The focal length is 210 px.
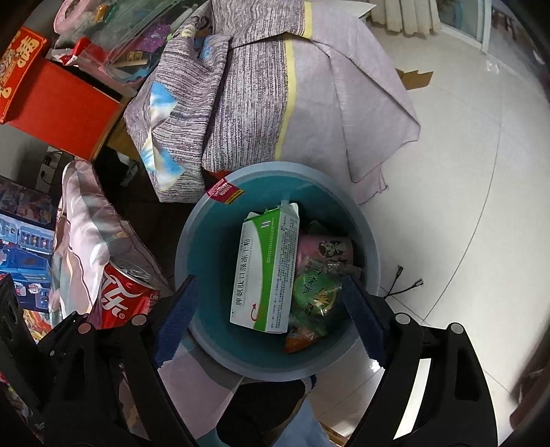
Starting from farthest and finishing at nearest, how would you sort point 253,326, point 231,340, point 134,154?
point 134,154, point 231,340, point 253,326

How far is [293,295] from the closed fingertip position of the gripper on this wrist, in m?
0.123

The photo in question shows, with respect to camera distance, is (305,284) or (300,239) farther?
(300,239)

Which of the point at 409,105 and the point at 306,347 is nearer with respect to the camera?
the point at 306,347

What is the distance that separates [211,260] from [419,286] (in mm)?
531

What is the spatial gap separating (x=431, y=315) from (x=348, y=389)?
1.083ft

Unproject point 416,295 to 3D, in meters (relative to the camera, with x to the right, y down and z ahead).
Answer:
(0.395, 0.201, 0.455)

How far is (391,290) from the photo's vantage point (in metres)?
0.490

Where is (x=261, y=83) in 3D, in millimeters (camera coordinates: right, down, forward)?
(-13, -167, 217)

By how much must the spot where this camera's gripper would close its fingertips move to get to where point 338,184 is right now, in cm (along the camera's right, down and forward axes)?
(6.1, -7.1, 5.8)

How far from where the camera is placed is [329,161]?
0.342m

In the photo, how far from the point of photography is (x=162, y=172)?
0.817 ft

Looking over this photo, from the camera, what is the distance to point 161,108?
21.2 cm

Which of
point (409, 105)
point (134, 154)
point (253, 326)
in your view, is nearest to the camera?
point (253, 326)

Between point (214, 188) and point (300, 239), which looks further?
point (300, 239)

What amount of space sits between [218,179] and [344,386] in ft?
2.172

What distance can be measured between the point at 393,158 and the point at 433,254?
0.314 m

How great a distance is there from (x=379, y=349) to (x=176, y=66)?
33.2 cm

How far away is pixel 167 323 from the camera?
7.1 cm

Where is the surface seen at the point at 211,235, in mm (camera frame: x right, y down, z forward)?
(-83, 19, 283)

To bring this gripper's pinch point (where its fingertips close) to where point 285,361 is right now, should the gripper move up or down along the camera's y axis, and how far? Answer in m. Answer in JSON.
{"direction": "down", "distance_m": 0.113}

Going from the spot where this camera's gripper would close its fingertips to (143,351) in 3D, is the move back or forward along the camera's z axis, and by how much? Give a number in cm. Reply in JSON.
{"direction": "back", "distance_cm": 7.8}

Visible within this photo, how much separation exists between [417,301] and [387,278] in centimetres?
11.8

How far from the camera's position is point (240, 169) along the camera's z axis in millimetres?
238

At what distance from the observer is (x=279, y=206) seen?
29.0 cm

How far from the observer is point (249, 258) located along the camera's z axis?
257 mm

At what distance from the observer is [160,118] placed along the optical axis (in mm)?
216
